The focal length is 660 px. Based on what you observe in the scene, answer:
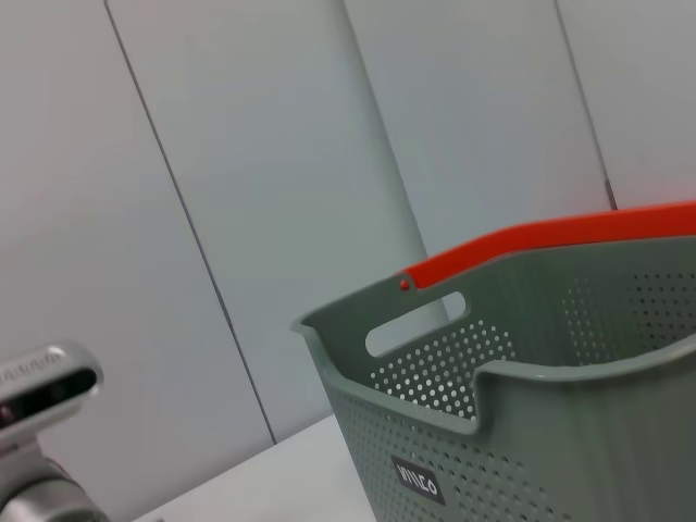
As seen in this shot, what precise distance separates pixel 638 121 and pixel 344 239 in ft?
1.564

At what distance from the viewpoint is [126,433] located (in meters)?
0.808

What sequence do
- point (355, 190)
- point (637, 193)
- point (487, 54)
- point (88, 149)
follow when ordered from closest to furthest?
point (637, 193) → point (487, 54) → point (88, 149) → point (355, 190)

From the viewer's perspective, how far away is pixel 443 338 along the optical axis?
618 millimetres

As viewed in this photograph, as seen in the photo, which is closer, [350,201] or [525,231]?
[525,231]

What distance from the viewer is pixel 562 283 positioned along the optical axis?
1.965ft

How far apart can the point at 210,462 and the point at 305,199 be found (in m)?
0.365

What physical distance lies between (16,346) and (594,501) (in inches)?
27.01

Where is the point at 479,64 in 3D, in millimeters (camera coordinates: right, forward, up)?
(124, 663, 198)

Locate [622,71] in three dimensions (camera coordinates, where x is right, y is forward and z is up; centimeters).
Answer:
(20.2, 50.2, 14.5)

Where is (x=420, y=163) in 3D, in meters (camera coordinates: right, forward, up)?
(0.084, 0.847, 0.128)

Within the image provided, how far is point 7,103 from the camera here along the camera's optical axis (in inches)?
29.60

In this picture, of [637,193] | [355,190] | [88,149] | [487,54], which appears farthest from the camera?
[355,190]

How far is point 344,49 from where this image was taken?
2.973 feet

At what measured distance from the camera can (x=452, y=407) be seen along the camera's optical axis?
0.615m

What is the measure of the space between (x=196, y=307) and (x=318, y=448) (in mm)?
234

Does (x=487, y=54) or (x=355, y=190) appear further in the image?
(x=355, y=190)

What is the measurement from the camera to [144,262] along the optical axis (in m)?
0.812

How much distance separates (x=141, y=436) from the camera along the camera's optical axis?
0.816m

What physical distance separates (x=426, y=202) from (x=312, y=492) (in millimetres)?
394

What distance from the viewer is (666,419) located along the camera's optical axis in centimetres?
24.5

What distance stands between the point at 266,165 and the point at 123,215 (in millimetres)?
191
